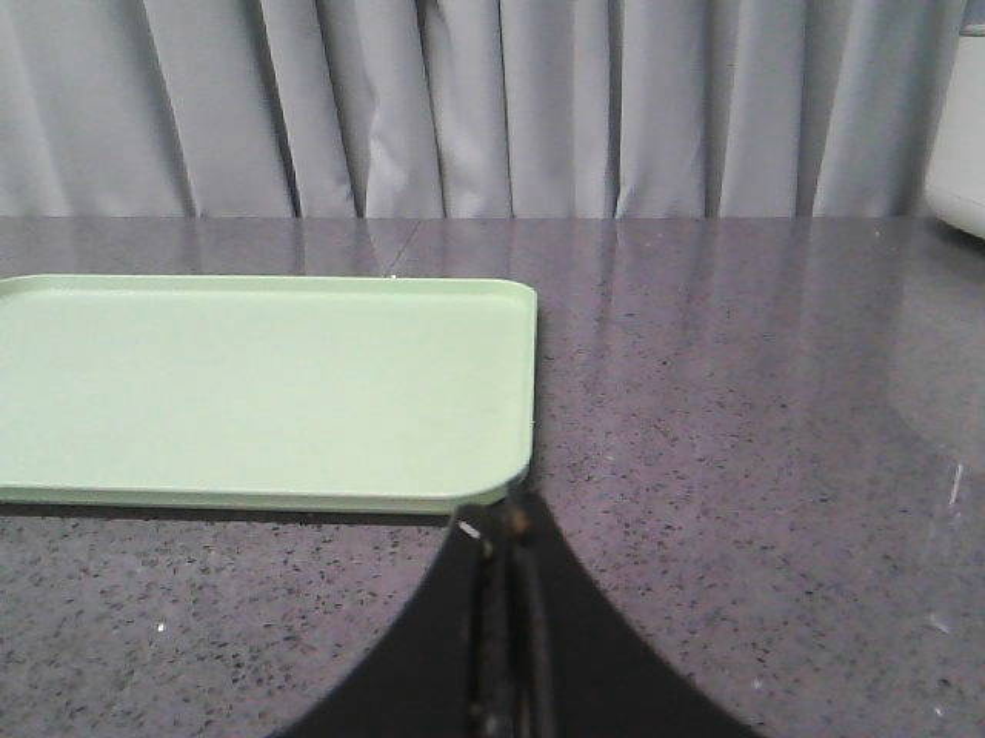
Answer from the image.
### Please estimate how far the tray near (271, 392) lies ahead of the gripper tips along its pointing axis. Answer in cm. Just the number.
24.9

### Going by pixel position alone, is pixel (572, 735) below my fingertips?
yes

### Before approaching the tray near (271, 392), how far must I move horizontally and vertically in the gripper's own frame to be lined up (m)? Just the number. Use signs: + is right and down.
-0.113, 0.082

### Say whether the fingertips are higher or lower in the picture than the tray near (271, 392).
lower

